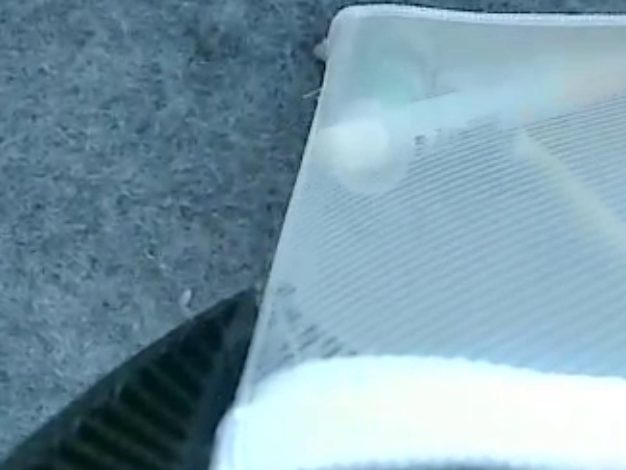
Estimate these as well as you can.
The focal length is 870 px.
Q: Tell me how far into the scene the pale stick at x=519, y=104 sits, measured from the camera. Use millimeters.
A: 243 mm
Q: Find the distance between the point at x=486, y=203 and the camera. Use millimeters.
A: 240 mm
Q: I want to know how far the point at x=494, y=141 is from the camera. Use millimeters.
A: 243 mm
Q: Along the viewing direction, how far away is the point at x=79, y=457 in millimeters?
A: 96 mm
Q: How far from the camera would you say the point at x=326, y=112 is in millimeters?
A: 249 mm
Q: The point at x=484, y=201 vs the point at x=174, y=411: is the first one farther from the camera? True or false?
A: true
